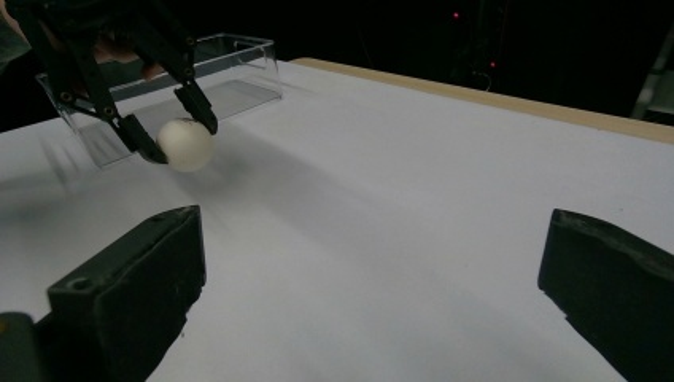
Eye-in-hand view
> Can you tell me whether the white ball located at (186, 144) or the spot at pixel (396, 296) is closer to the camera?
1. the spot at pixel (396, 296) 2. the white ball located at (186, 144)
1. the spot at pixel (396, 296)
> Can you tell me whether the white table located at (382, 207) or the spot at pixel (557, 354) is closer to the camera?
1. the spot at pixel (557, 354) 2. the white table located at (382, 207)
1. the spot at pixel (557, 354)
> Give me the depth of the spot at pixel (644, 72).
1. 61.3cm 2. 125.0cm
2. 125.0cm
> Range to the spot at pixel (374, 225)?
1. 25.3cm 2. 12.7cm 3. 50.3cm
1. 25.3cm
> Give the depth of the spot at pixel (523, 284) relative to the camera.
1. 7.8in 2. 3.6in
1. 7.8in
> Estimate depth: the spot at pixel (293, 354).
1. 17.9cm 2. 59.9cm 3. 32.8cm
1. 17.9cm
